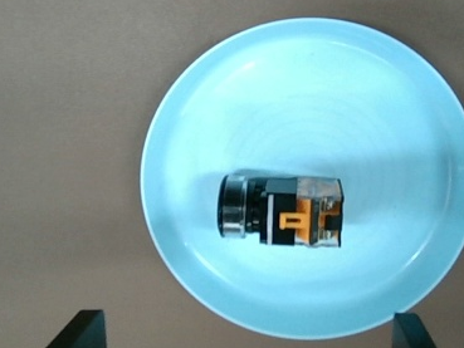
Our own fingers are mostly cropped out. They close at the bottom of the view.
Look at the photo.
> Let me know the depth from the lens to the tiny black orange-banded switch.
253 millimetres
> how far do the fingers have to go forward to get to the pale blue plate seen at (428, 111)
108 millimetres
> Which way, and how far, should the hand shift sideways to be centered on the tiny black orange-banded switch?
Right by 13 millimetres
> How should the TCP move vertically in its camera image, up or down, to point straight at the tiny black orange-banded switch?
Up
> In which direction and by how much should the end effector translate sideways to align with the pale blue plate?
Right by 91 millimetres
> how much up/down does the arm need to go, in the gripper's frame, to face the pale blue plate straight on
Up by 77 millimetres
